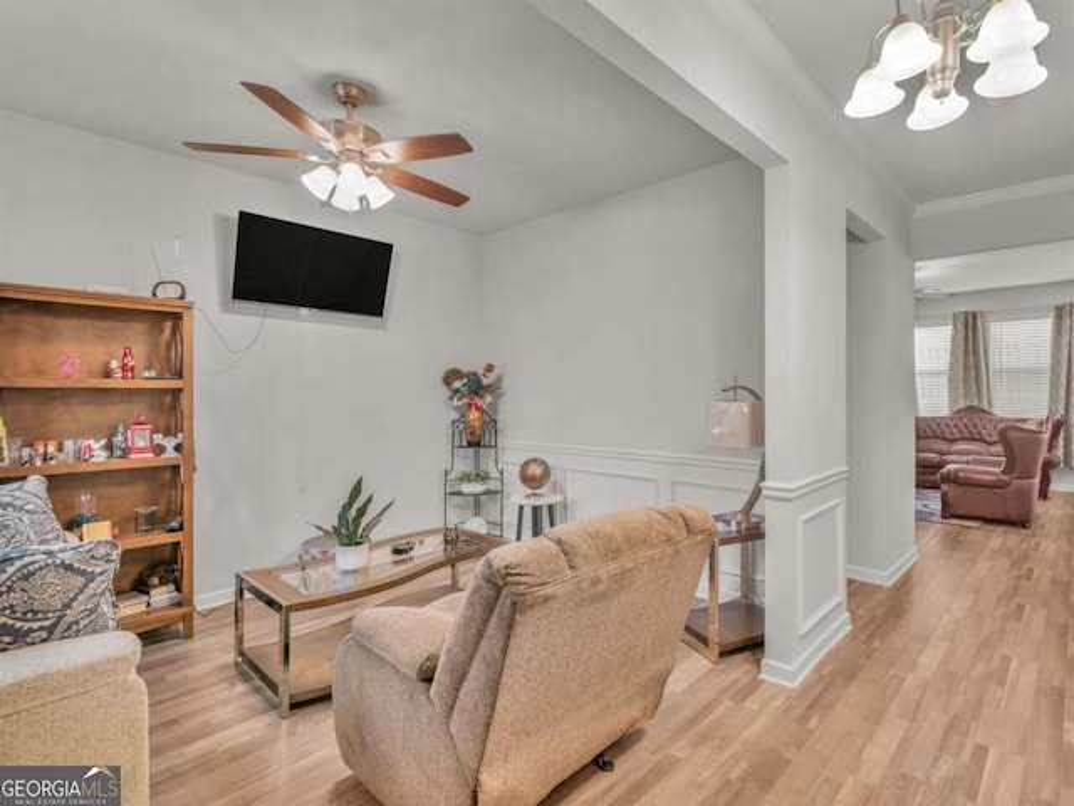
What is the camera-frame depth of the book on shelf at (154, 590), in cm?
295.5
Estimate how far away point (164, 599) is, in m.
2.930
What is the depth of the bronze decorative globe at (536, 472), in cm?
407.2
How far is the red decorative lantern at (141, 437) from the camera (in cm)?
294.5
